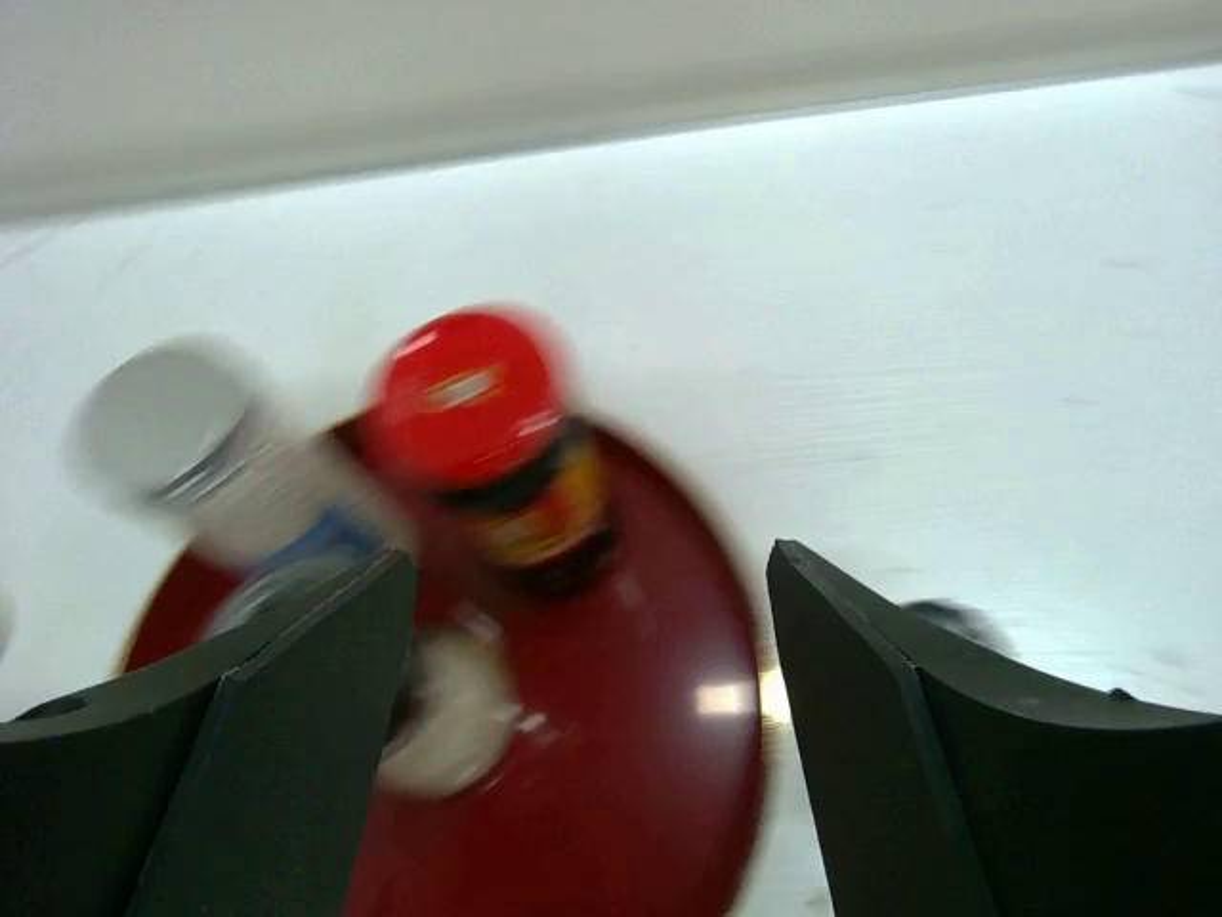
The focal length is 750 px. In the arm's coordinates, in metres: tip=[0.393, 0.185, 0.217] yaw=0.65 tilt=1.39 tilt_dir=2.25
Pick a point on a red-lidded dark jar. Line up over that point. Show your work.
Red-lidded dark jar: at (468, 419)
Spot straight below the gripper: (685, 732)
Offset right in the picture ≈ -0.051 m
Offset up in the picture ≈ 0.074 m
Picture right, in the arm's axes = (cos(yaw), sin(yaw)) = (cos(0.65), sin(0.65)) = (0.796, 0.605)
Picture up, in the arm's axes = (-sin(yaw), cos(yaw)) = (-0.605, 0.796)
Move = offset right · picture right + offset up · picture up = -0.051 · (0.796, 0.605) + 0.074 · (-0.605, 0.796) = (-0.085, 0.028) m
Goal = tip + move = (0.393, 0.185) + (-0.085, 0.028) = (0.308, 0.213) m
Distance to move = √((-0.085)² + 0.028²) = 0.089 m
Lined up before moving (within 0.02 m)? 0.089 ≥ 0.02, so no
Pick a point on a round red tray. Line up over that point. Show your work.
Round red tray: at (617, 807)
Spot straight below the gripper: (685, 732)
Offset right in the picture ≈ -0.029 m
Offset up in the picture ≈ -0.028 m
Picture right, in the arm's axes = (cos(yaw), sin(yaw)) = (cos(0.65), sin(0.65)) = (0.796, 0.605)
Picture up, in the arm's axes = (-sin(yaw), cos(yaw)) = (-0.605, 0.796)
Move = offset right · picture right + offset up · picture up = -0.029 · (0.796, 0.605) + (-0.028) · (-0.605, 0.796) = (-0.006, -0.040) m
Goal = tip + move = (0.393, 0.185) + (-0.006, -0.040) = (0.387, 0.145) m
Distance to move = √((-0.006)² + (-0.040)²) = 0.040 m
Lined up before moving (within 0.02 m)? 0.040 ≥ 0.02, so no
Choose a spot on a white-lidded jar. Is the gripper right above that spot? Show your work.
White-lidded jar: at (176, 430)
Spot straight below the gripper: (685, 732)
Offset right in the picture ≈ -0.143 m
Offset up in the picture ≈ 0.071 m
Picture right, in the arm's axes = (cos(yaw), sin(yaw)) = (cos(0.65), sin(0.65)) = (0.796, 0.605)
Picture up, in the arm's axes = (-sin(yaw), cos(yaw)) = (-0.605, 0.796)
Move = offset right · picture right + offset up · picture up = -0.143 · (0.796, 0.605) + 0.071 · (-0.605, 0.796) = (-0.157, -0.030) m
Goal = tip + move = (0.393, 0.185) + (-0.157, -0.030) = (0.236, 0.155) m
Distance to move = √((-0.157)² + (-0.030)²) = 0.160 m
Lined up (within 0.02 m)? 0.160 ≥ 0.02, so no
